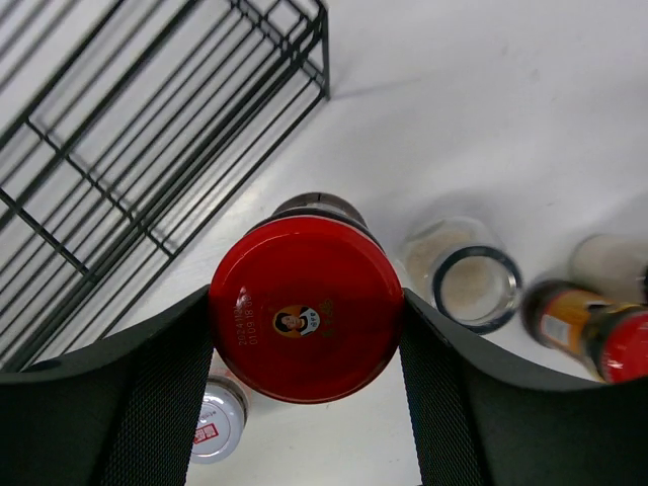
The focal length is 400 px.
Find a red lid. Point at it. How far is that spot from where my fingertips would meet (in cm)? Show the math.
Where the fingertips would meet: pixel (306, 292), depth: about 14.9 cm
Red lid: pixel (307, 293), depth: about 12.6 cm
Ahead = object depth - fingertip depth = 12.6 - 14.9 = -2.3 cm
Right of the fingertips: about 0.1 cm
Down from the fingertips: about -0.3 cm
Straight-line distance = sqrt(ahead^2 + right^2 + down^2) = sqrt((-2.3)^2 + 0.1^2 + (-0.3)^2) = 2.3 cm
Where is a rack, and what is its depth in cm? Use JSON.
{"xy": [167, 98], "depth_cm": 36.9}
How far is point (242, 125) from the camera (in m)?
0.37
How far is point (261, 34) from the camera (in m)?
0.36
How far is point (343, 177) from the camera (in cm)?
37.5
